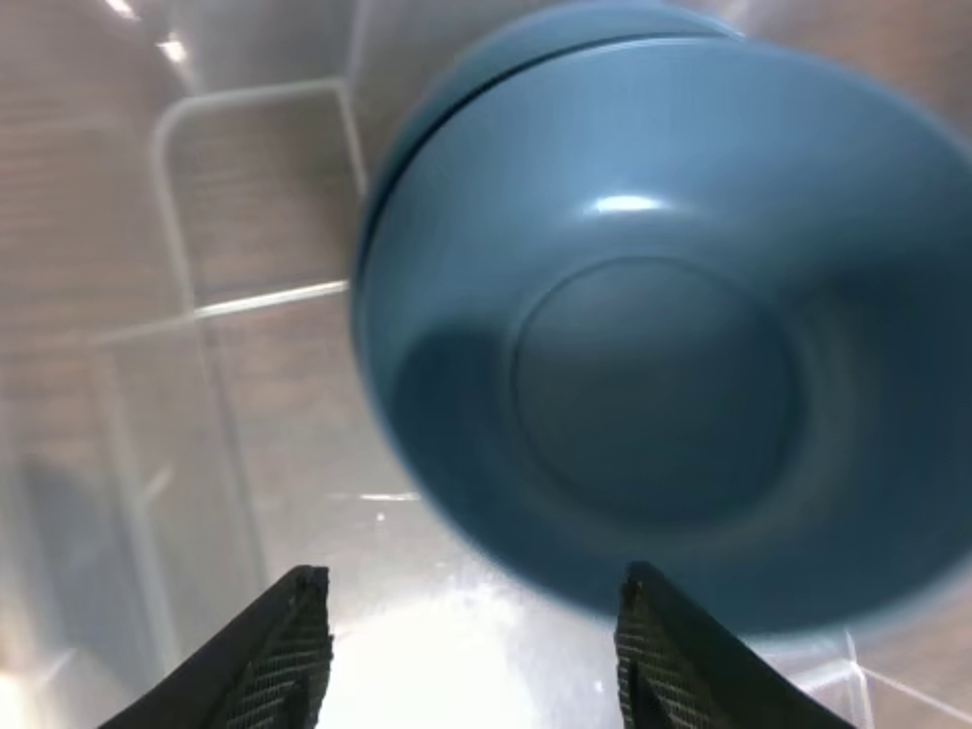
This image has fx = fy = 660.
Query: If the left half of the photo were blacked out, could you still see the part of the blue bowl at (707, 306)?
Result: yes
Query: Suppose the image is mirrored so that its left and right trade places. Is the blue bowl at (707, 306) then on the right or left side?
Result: left
